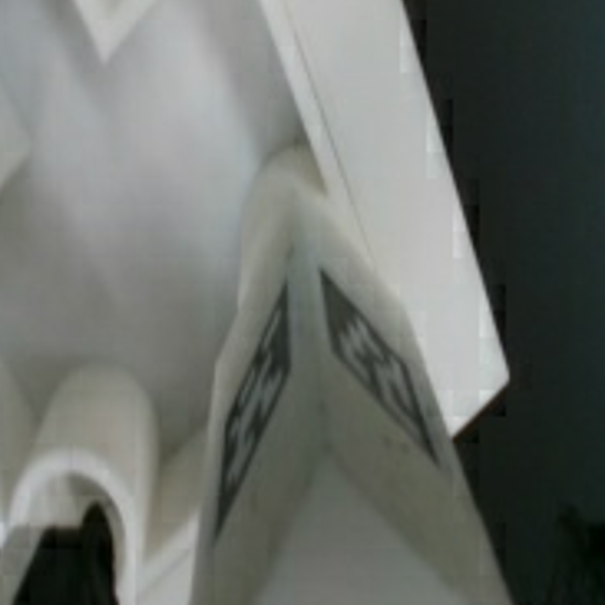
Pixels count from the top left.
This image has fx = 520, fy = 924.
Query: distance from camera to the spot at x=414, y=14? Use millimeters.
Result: About 138 mm from the camera.
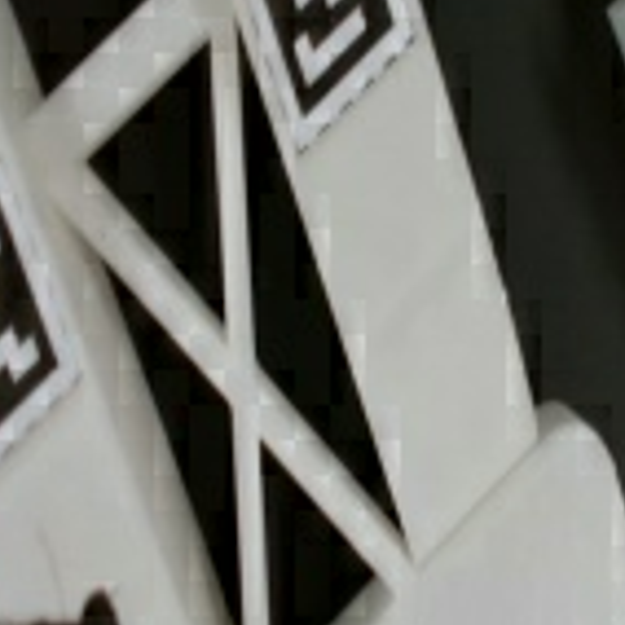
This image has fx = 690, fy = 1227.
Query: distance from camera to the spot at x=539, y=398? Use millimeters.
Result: About 164 mm from the camera.
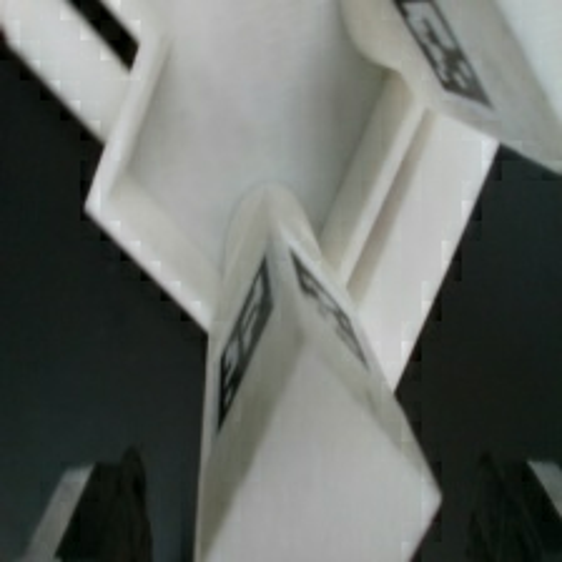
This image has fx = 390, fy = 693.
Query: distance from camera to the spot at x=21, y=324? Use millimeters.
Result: About 145 mm from the camera.
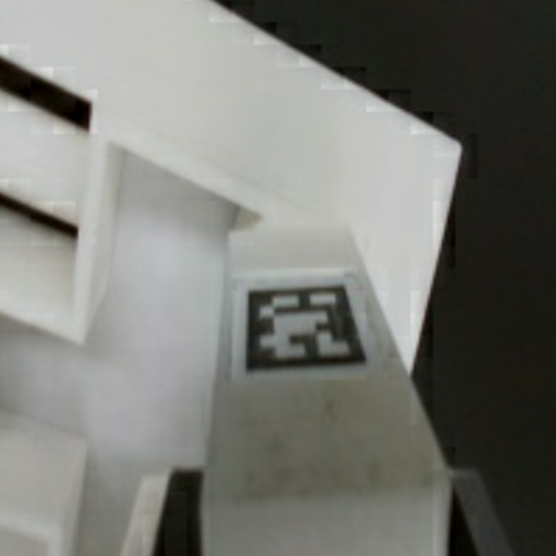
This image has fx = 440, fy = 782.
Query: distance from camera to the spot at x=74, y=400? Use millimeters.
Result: About 145 mm from the camera.
